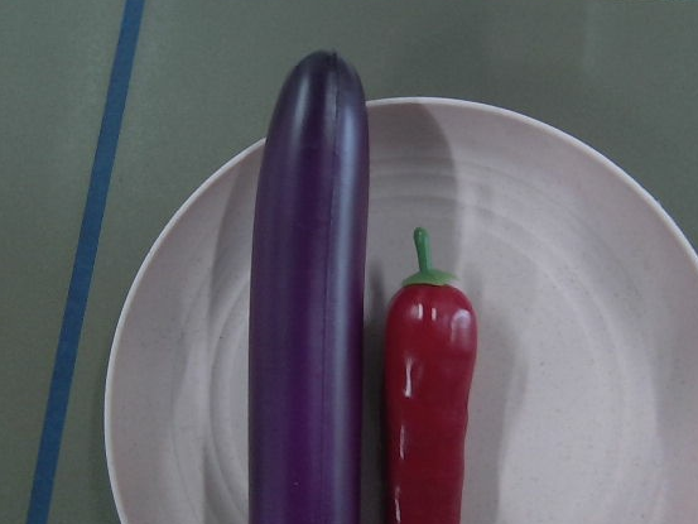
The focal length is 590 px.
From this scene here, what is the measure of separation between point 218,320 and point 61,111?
13.4cm

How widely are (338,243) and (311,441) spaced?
0.064 m

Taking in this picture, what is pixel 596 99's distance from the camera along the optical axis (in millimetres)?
241

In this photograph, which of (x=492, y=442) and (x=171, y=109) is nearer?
(x=492, y=442)

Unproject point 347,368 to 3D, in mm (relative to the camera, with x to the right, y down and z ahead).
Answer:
(0, 35, 193)

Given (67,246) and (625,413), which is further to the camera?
(67,246)

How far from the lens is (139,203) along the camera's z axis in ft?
0.887

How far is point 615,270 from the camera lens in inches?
8.60

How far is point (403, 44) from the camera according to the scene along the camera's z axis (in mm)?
260

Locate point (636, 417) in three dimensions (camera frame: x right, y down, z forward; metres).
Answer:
(0.106, 0.057, 0.213)

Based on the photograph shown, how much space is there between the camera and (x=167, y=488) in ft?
0.765

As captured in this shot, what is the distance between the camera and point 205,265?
24.3 centimetres

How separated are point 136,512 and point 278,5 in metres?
0.225

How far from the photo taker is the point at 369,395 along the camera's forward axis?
0.763ft

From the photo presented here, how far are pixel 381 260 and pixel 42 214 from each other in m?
0.163

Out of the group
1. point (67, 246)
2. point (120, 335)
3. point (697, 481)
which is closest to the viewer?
point (697, 481)

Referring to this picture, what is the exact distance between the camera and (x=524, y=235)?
0.232 meters

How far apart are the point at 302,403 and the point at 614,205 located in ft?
0.433

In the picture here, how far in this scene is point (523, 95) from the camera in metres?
0.247

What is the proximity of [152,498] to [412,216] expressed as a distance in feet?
0.498

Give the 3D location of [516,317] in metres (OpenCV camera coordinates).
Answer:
(0.066, 0.022, 0.229)

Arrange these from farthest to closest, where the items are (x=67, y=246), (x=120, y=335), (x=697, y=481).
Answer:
(x=67, y=246), (x=120, y=335), (x=697, y=481)
